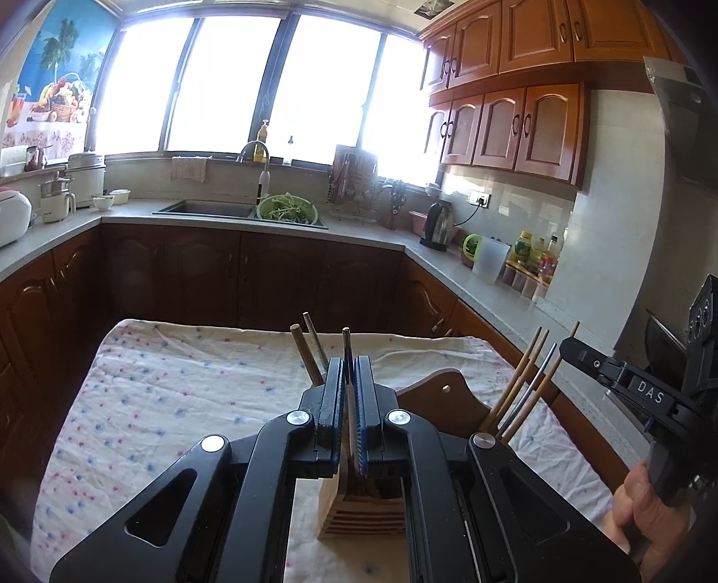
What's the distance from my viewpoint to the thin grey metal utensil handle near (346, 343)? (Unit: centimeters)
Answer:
14.4 cm
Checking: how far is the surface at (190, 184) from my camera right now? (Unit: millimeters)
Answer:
1358 mm
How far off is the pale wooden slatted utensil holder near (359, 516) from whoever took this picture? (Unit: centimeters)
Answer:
15.8 cm
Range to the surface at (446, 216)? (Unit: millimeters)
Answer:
1274 mm
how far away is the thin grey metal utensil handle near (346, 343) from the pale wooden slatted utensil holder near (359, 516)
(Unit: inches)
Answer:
5.5 in
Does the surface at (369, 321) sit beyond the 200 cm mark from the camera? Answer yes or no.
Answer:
No
